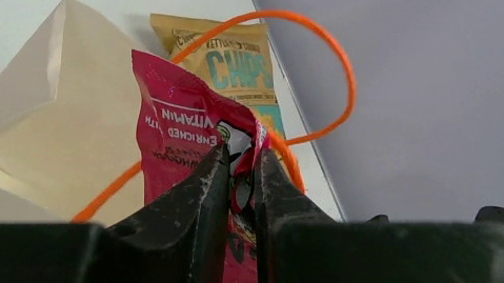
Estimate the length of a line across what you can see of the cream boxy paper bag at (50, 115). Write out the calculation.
True size ≈ 15.4 cm
Edge pixels: (1, 73), (118, 174)
Apparent size = √((118 - 1)² + (174 - 73)²) = 155 px
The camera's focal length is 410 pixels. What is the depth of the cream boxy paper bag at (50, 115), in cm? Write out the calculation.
Depth = focal length × true size / apparent size = 410 × 15.4 / 155 = 40.7 cm
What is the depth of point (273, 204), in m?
0.091
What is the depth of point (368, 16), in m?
0.676
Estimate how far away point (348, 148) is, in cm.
77.0
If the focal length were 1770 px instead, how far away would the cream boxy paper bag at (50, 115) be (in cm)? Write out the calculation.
Depth = focal length × true size / apparent size = 1770 × 15.4 / 155 = 175.9 cm
